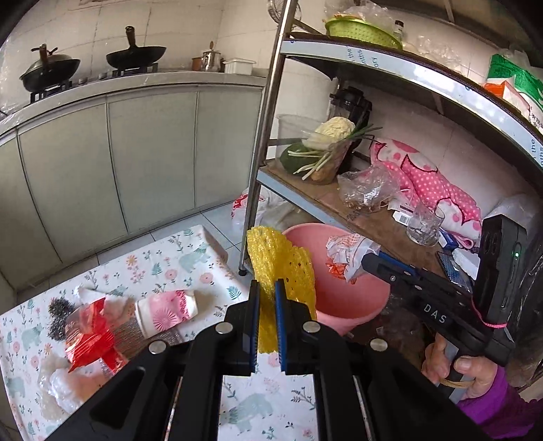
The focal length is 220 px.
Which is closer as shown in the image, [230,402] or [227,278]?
[230,402]

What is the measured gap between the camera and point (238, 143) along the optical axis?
112.4cm

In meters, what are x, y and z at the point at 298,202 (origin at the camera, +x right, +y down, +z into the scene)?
(0.072, -0.048, 0.574)

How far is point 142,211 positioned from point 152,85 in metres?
0.59

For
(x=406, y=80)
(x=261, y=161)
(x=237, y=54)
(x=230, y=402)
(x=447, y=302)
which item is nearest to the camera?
(x=447, y=302)

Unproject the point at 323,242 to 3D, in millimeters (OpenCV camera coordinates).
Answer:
(114, 46, 460)

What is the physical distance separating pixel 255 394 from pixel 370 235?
39.0cm

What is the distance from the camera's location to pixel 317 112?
34.02 inches

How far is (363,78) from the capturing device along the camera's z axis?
65.0 centimetres

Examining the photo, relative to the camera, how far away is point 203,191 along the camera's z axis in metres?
1.14

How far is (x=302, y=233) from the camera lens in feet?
1.42

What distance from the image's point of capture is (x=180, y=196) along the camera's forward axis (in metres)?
1.04

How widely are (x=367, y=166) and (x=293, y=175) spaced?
351mm

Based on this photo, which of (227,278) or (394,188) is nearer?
(227,278)

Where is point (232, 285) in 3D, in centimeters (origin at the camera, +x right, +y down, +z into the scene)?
(-6.1, 10.1, 32.3)

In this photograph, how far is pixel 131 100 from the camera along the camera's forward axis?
60.7 centimetres

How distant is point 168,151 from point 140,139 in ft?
0.51

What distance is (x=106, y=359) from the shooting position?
15.1cm

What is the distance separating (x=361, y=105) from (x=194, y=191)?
2.912ft

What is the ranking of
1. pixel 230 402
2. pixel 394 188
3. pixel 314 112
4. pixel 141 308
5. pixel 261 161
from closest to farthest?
1. pixel 230 402
2. pixel 141 308
3. pixel 394 188
4. pixel 261 161
5. pixel 314 112

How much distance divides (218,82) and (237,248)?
0.81 metres

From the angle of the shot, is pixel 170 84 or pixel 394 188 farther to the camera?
pixel 170 84

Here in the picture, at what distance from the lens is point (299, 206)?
581 mm
